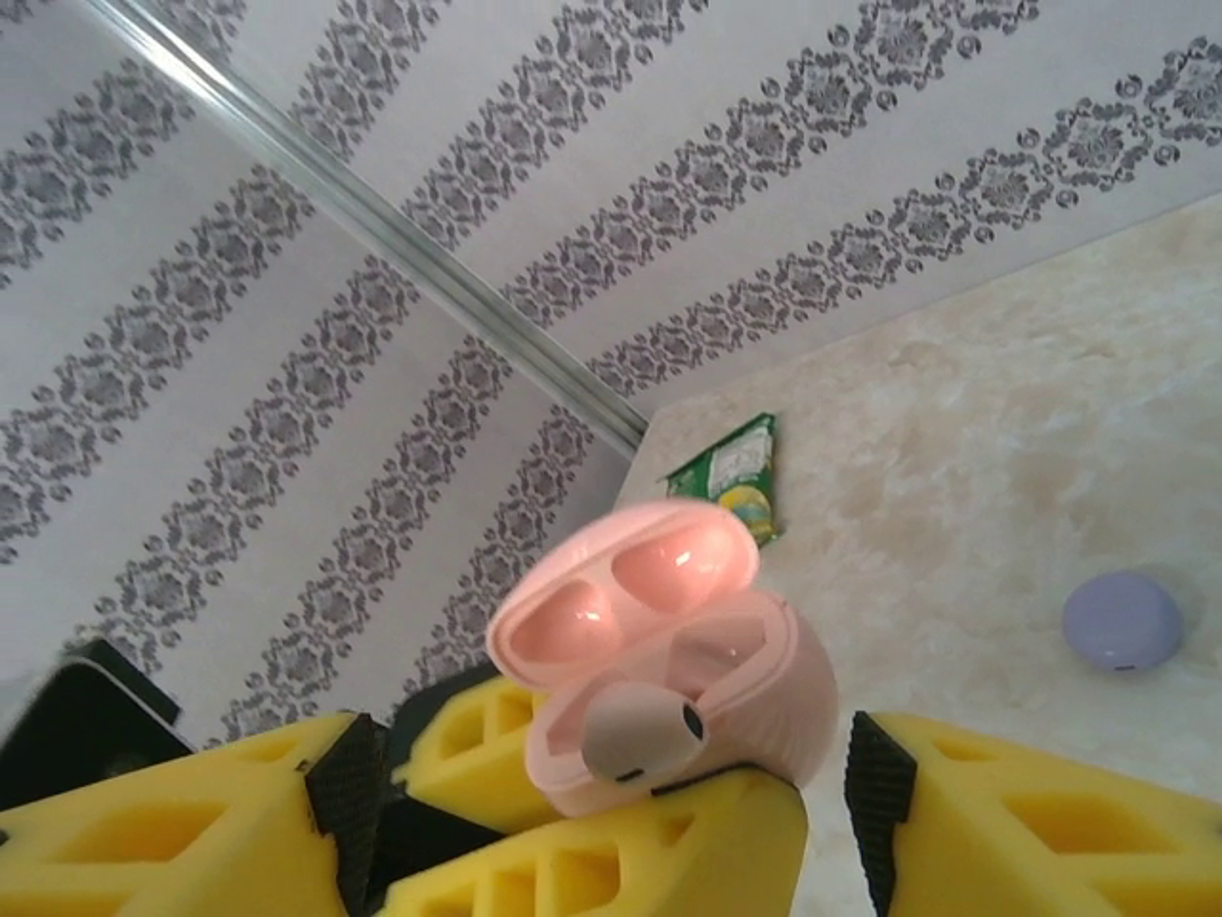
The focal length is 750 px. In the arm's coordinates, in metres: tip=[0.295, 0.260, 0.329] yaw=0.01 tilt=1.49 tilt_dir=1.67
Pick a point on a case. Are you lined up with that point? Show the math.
Case: at (745, 698)
Where the gripper would land if lowered straight down: (645, 767)
Gap right in the picture ≈ 0.010 m
Gap up in the picture ≈ 0.010 m
Picture right, in the arm's axes = (cos(yaw), sin(yaw)) = (cos(0.01), sin(0.01)) = (1.000, 0.010)
Picture up, in the arm's axes = (-sin(yaw), cos(yaw)) = (-0.010, 1.000)
Move = gap right × picture right + gap up × picture up = 0.010 × (1.000, 0.010) + 0.010 × (-0.010, 1.000) = (0.010, 0.010) m
Target = tip + move = (0.295, 0.260) + (0.010, 0.010) = (0.305, 0.270) m
Distance to move = √(0.010² + 0.010²) = 0.014 m
Lined up (within 0.02 m)? 0.014 < 0.02, so yes
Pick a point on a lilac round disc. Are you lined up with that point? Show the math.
Lilac round disc: at (1121, 621)
Where the gripper would land if lowered straight down: (645, 767)
Gap right in the picture ≈ 0.043 m
Gap up in the picture ≈ 0.195 m
Picture right, in the arm's axes = (cos(yaw), sin(yaw)) = (cos(0.01), sin(0.01)) = (1.000, 0.010)
Picture up, in the arm's axes = (-sin(yaw), cos(yaw)) = (-0.010, 1.000)
Move = gap right × picture right + gap up × picture up = 0.043 × (1.000, 0.010) + 0.195 × (-0.010, 1.000) = (0.041, 0.195) m
Target = tip + move = (0.295, 0.260) + (0.041, 0.195) = (0.336, 0.455) m
Distance to move = √(0.041² + 0.195²) = 0.199 m
Lined up (within 0.02 m)? 0.199 ≥ 0.02, so no
